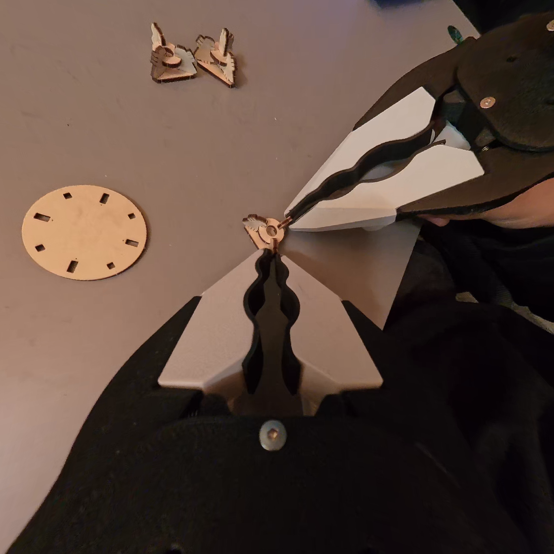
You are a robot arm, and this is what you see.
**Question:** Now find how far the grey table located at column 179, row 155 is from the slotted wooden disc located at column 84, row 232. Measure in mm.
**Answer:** 74 mm

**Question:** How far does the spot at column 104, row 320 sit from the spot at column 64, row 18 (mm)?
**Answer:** 188 mm

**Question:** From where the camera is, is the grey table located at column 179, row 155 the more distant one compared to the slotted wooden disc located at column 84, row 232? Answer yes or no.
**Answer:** yes

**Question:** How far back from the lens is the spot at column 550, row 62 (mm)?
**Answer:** 106 mm

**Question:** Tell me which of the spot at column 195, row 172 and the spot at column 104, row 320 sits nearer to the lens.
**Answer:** the spot at column 104, row 320

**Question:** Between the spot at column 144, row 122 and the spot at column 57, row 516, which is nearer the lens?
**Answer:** the spot at column 57, row 516

